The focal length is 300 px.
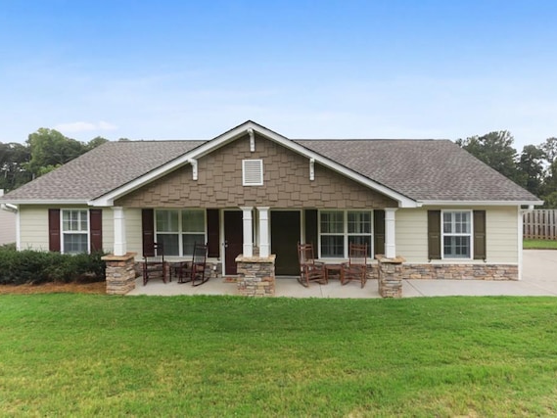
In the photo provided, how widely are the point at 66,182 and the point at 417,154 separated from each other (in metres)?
12.8

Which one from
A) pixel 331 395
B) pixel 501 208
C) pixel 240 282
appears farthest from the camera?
pixel 501 208

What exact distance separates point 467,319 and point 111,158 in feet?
42.4

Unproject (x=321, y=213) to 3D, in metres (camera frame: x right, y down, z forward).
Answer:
(1.32, 0.15, 9.17)

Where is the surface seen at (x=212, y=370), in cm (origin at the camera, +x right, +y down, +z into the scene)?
(-81, 201, 378)

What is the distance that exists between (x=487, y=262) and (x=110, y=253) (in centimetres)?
1119

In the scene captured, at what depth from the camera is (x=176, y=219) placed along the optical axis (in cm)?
948

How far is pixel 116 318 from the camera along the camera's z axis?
5690mm

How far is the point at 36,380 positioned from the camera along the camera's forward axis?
3.65 meters

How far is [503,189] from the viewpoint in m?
8.89

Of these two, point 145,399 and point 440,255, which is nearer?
point 145,399

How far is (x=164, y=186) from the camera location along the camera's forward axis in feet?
25.0

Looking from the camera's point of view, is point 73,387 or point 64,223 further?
point 64,223

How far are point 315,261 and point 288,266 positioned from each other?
88 centimetres

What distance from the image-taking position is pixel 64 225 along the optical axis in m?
9.68

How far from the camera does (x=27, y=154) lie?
54.1 meters

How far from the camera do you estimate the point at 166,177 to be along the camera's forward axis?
7610 mm

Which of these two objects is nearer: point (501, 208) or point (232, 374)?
point (232, 374)

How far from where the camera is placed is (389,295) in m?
7.00

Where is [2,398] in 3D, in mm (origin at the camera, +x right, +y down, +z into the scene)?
(-2934, 2021, 3306)

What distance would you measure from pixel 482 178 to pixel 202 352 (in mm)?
9791

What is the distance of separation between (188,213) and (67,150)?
4202 cm

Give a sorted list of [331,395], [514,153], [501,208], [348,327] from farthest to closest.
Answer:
[514,153], [501,208], [348,327], [331,395]
